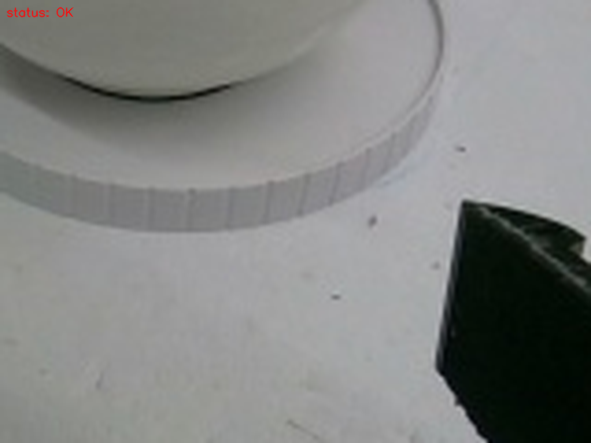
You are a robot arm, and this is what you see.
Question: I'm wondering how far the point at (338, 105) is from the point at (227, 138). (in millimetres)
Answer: About 35 mm

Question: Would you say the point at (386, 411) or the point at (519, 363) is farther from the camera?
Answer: The point at (386, 411)

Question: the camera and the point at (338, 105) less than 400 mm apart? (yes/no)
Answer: Yes

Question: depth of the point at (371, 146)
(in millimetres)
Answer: About 225 mm

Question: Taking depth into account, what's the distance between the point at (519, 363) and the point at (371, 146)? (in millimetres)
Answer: About 130 mm

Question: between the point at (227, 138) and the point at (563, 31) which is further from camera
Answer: The point at (563, 31)

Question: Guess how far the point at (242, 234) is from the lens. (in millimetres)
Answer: About 211 mm

